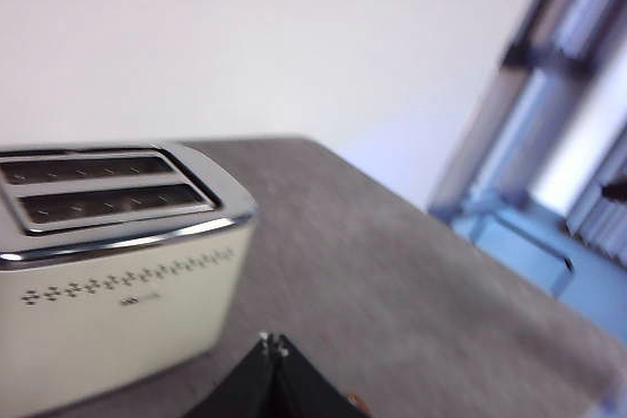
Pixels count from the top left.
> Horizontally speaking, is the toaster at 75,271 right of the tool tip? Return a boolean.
false
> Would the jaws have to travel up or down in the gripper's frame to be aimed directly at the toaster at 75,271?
down
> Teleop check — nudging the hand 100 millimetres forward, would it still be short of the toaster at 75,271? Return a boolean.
true
